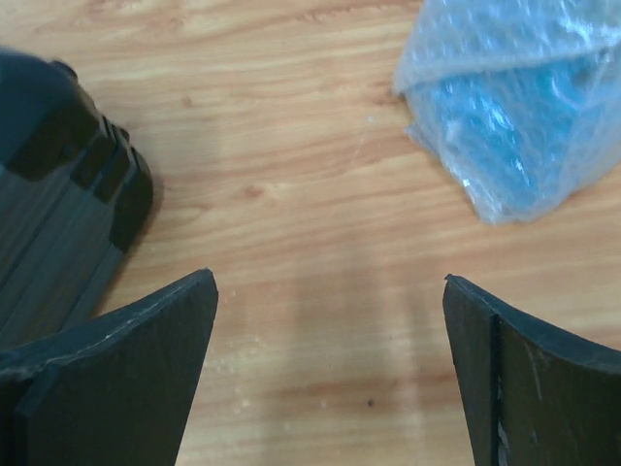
Between the surface at (158,166) and the surface at (275,406), the distance is 15 cm.
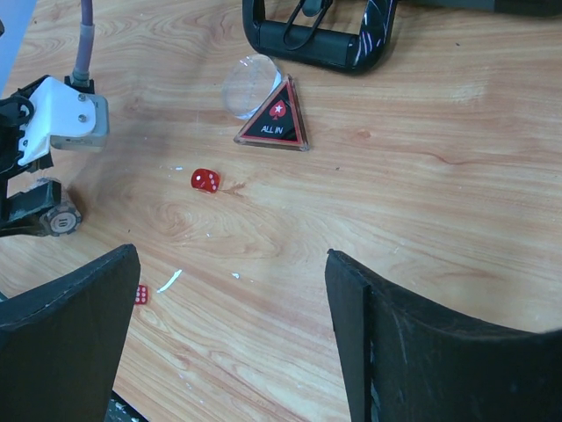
Between the surface at (31,357) and the surface at (356,369), the distance is 8 cm.
